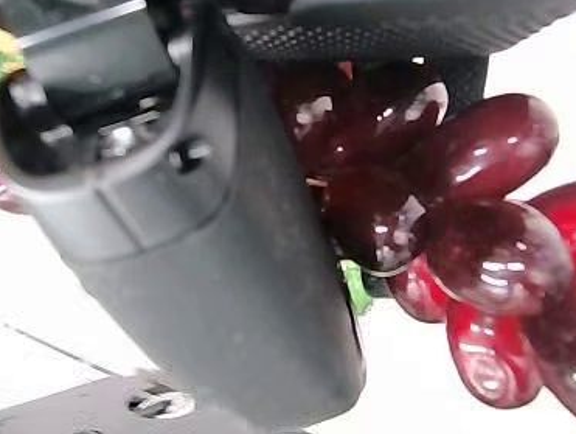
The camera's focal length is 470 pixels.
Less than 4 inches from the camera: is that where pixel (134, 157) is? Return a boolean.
True
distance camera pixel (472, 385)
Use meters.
The depth is 0.099 meters.
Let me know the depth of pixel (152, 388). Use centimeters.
Approximately 126.4 centimeters.
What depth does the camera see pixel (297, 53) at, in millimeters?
Close to 70 millimeters.
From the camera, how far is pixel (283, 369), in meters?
Looks like 0.070 meters.
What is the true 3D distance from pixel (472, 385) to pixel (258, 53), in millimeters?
About 80 millimeters.
